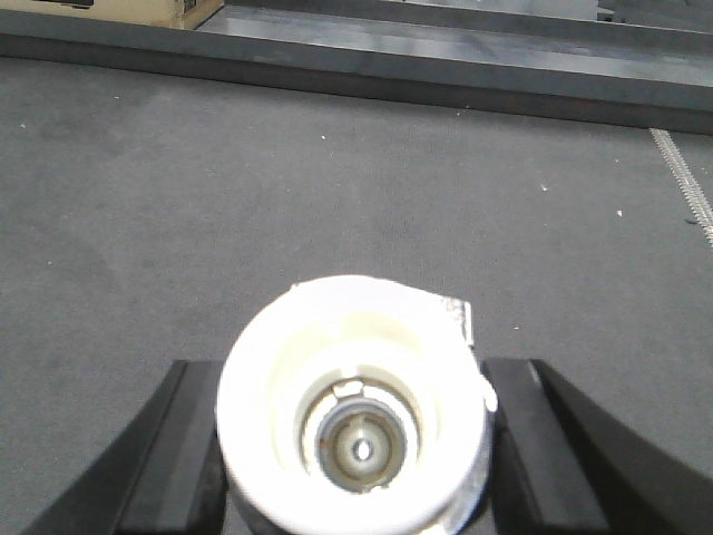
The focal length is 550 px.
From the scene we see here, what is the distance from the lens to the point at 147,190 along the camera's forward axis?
67.9 cm

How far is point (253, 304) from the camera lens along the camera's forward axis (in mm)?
552

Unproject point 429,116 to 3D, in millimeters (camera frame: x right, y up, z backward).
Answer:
(113, 204, -849)

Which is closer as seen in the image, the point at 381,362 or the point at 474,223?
the point at 381,362

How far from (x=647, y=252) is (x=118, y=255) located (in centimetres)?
60.4

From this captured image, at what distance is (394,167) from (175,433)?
0.674m

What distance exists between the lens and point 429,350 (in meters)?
0.106

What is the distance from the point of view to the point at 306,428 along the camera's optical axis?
0.101m

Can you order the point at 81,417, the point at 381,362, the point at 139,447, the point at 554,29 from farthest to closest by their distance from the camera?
the point at 554,29
the point at 81,417
the point at 381,362
the point at 139,447

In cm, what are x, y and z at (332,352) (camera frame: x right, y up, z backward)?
(-0.5, -2.1, -11.0)

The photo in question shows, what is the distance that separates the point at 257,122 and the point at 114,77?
265mm

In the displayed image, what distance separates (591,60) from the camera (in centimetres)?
95.8

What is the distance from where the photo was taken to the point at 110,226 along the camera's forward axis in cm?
62.6

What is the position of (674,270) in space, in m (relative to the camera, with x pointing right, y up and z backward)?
(0.369, -0.024, -0.644)

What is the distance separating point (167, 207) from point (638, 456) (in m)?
0.641

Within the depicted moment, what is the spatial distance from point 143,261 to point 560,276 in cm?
45.6

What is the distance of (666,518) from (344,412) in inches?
2.20

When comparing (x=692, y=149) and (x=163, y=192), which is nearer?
(x=163, y=192)

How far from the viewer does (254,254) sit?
60.6cm

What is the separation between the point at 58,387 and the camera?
0.470 meters

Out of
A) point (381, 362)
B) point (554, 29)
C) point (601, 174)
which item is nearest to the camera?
point (381, 362)

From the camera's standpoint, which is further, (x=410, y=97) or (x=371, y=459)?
(x=410, y=97)

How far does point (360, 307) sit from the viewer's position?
4.36 inches
